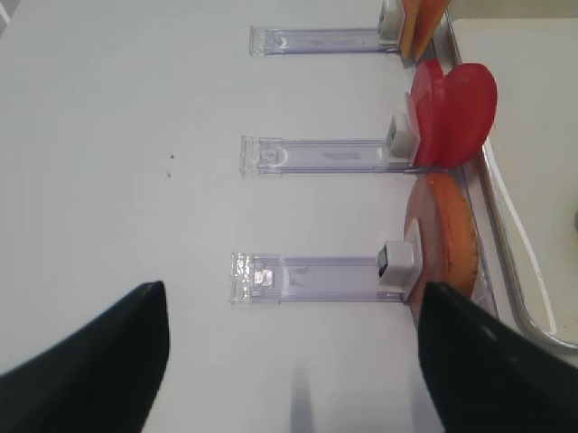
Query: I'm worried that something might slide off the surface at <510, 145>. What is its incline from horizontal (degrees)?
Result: roughly 2°
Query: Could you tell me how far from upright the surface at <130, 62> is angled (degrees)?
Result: roughly 90°
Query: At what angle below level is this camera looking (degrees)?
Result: roughly 61°
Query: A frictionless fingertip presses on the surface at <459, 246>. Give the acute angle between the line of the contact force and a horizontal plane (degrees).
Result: roughly 73°
